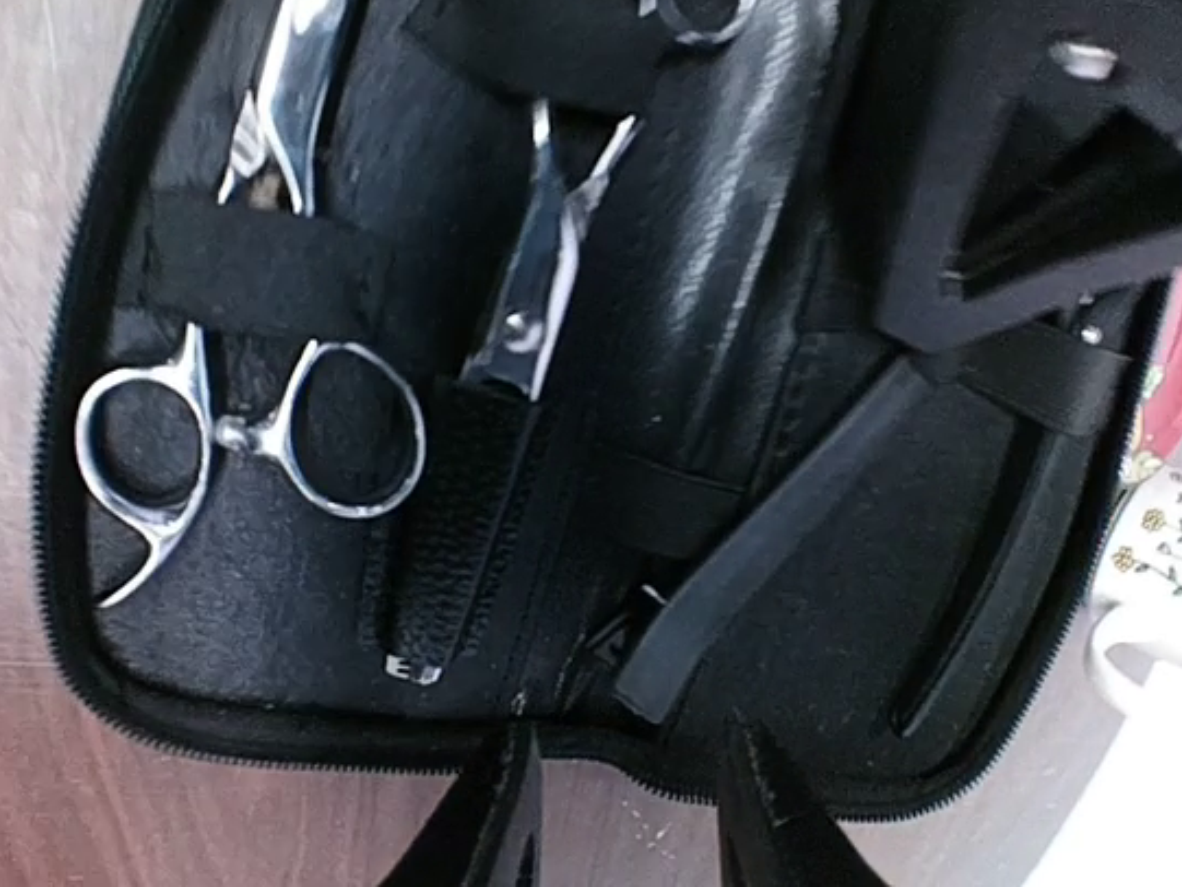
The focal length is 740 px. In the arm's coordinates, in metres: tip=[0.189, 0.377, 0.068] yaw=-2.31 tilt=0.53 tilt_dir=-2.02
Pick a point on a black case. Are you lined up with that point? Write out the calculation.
Black case: at (892, 656)
Where the gripper would land: (504, 595)
Offset right in the image ≈ 0.079 m
Offset up in the image ≈ -0.031 m
Image right, in the arm's axes = (cos(yaw), sin(yaw)) = (cos(-2.31), sin(-2.31)) = (-0.674, -0.739)
Image up, in the arm's axes = (-sin(yaw), cos(yaw)) = (0.739, -0.674)
Move = offset right × image right + offset up × image up = 0.079 × (-0.674, -0.739) + (-0.031) × (0.739, -0.674) = (-0.076, -0.037) m
Target = tip + move = (0.189, 0.377) + (-0.076, -0.037) = (0.113, 0.340) m
Distance to move = √((-0.076)² + (-0.037)²) = 0.085 m
Lined up (within 0.02 m)? 0.085 ≥ 0.02, so no
